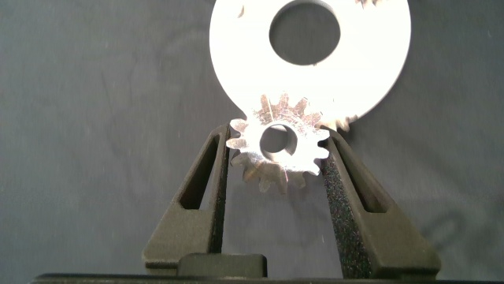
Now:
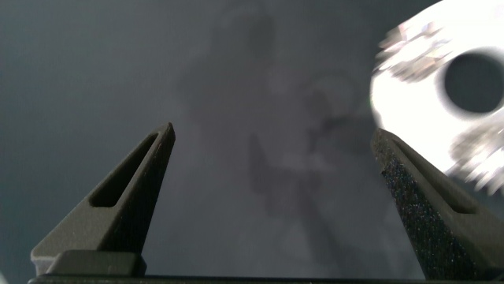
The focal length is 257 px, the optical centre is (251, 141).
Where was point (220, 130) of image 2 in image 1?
[58, 148]
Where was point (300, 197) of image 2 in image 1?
[161, 211]
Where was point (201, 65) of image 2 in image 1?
[26, 74]
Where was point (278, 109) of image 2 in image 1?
[118, 110]
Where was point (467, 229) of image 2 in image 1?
on the gripper
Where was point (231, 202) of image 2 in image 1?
[84, 234]
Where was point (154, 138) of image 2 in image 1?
on the gripper
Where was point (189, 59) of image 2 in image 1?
[11, 70]
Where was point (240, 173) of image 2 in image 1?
[90, 196]
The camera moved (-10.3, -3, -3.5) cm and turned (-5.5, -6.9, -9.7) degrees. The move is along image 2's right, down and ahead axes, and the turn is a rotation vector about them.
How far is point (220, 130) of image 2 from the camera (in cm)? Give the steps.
In image 1: (58, 148)
Lens distortion: small
With the camera's turn undone = (58, 148) rotated by (5.5, 6.9, 9.7) degrees = (105, 96)
Parallax in x = 105 - 220 = -115 px
Pixels from centre = 105 - 251 = -146 px
Depth = (focal length * move right - pixels from centre * move ahead) / parallax = (257 * (-10.3) - (-146) * (-3.5)) / (-115) = (-2647.1 - 511) / (-115) = -3158.1 / (-115) = 27.5 cm
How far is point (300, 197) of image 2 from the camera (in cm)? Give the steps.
In image 1: (161, 211)
Lens distortion: small
With the camera's turn undone = (161, 211) rotated by (5.5, 6.9, 9.7) degrees = (188, 171)
Parallax in x = 188 - 300 = -112 px
Pixels from centre = 188 - 251 = -63 px
Depth = (focal length * move right - pixels from centre * move ahead) / parallax = (257 * (-10.3) - (-63) * (-3.5)) / (-112) = (-2647.1 - 220.5) / (-112) = -2867.6 / (-112) = 25.6 cm
